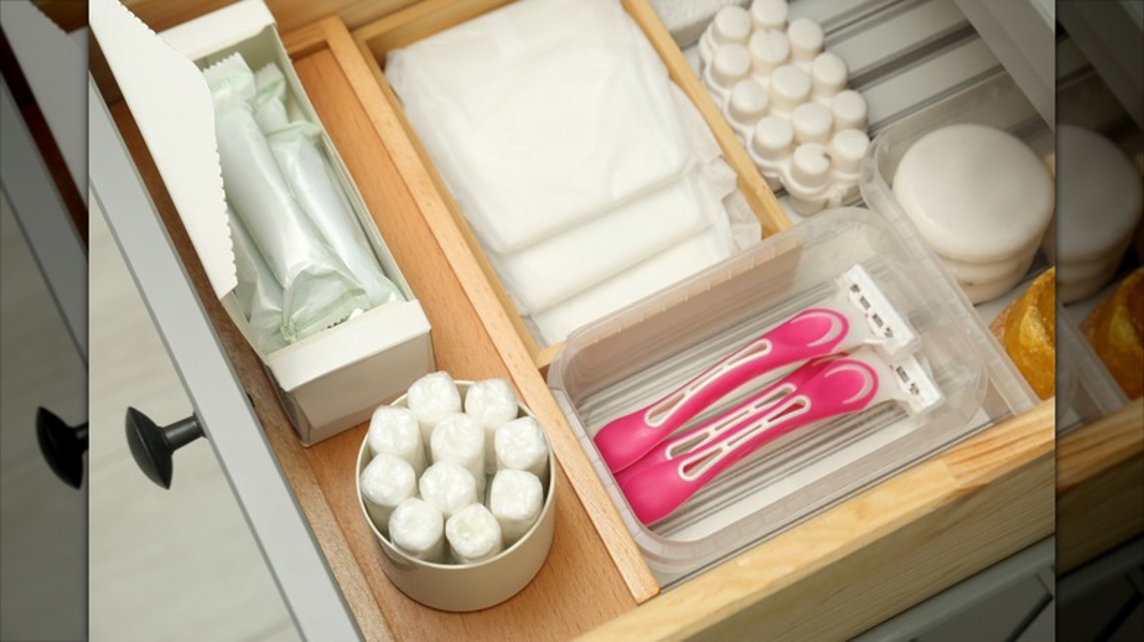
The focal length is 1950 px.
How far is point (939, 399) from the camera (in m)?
0.809
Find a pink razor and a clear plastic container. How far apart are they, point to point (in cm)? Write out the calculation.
Pink razor: pixel (772, 424), depth ≈ 81.1 cm
Clear plastic container: pixel (813, 450), depth ≈ 82.7 cm
Gap across the image ≈ 2.3 cm
Depth gap = 82.7 - 81.1 = 1.6 cm
Distance = sqrt(gap across the image^2 + depth gap^2) = sqrt(2.3^2 + 1.6^2) = 2.8 cm
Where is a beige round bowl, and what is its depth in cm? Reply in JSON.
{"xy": [470, 578], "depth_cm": 68.9}
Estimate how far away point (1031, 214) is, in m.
0.837
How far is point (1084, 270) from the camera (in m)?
0.515
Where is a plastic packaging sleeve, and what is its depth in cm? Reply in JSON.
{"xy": [277, 213], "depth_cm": 73.6}
